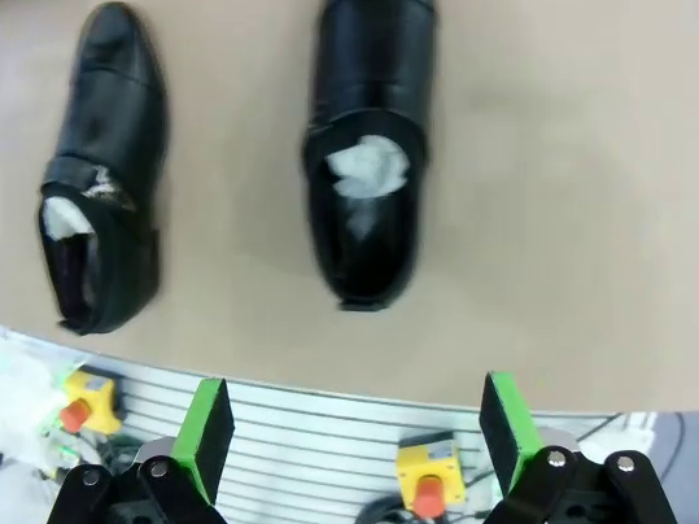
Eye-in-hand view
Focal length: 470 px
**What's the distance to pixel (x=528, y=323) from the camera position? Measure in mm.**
~365mm

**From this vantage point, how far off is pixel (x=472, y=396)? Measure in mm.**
~391mm

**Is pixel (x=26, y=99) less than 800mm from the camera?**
Yes

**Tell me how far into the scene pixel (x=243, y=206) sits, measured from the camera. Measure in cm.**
~37.6cm

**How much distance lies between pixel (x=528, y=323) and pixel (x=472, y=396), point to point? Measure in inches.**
~3.2in

